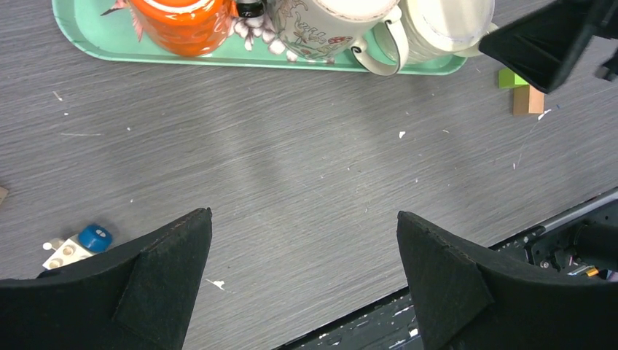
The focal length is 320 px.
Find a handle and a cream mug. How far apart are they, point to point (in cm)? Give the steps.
Handle: at (385, 69), depth ≈ 35.1 cm
Cream mug: at (323, 27), depth ≈ 26.7 cm
Offset in the image plane ≈ 7.3 cm
Depth offset = 35.1 - 26.7 = 8.4 cm
Distance = sqrt(offset in the image plane^2 + depth offset^2) = sqrt(7.3^2 + 8.4^2) = 11.1 cm
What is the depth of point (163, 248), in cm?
9.9
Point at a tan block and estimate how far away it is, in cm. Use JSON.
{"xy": [528, 98], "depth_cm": 41.3}
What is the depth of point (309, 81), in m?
0.360
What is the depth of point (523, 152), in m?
0.446
